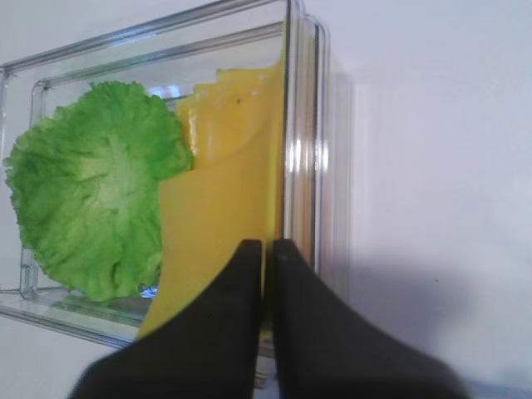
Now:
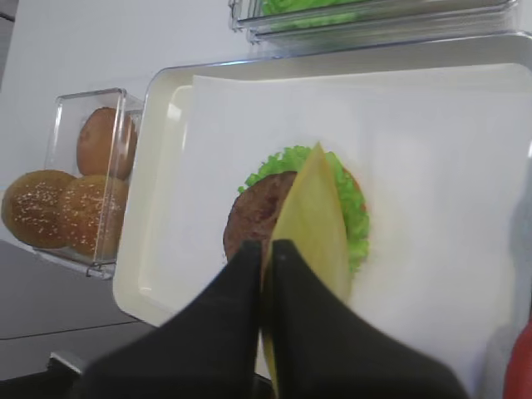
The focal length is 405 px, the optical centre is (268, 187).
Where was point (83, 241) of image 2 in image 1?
out of view
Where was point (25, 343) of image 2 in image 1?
out of view
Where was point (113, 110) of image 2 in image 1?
out of view
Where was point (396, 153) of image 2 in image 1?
out of view
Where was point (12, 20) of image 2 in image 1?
out of view
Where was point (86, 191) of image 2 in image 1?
out of view
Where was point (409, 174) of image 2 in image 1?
out of view
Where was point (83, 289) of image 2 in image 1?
out of view
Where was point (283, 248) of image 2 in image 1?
on the gripper
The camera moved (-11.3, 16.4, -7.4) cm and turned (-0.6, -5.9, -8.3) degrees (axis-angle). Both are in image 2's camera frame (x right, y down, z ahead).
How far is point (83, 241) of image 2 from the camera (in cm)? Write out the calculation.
Same point in image 1: out of view, so can't triangulate
Estimated depth ≈ 43.3 cm
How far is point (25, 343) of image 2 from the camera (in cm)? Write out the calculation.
Same point in image 1: out of view, so can't triangulate
Estimated depth ≈ 109.7 cm
